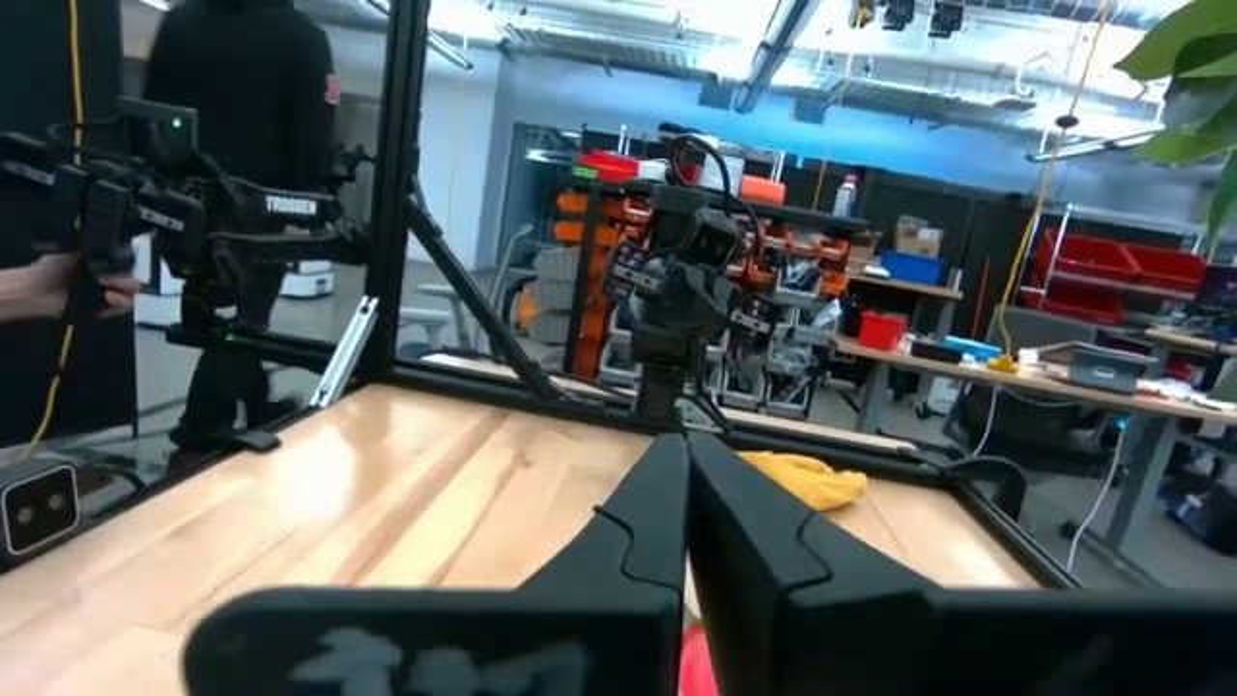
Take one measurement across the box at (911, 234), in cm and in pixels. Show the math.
Real size ≈ 31.6 cm
Edges: (895, 231), (940, 241)
Size in pixels = √((940 − 895)² + (241 − 231)²) = 46 px
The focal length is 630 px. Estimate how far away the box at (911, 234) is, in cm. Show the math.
Distance from the camera = focal length × real size / size in pixels = 630 × 31.6 / 46 = 432.8 cm
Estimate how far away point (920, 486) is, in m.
0.751
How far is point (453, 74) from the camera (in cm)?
501.3
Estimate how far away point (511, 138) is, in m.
5.079
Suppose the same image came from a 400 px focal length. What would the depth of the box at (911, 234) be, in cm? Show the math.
Distance from the camera = focal length × real size / size in pixels = 400 × 31.6 / 46 = 274.8 cm
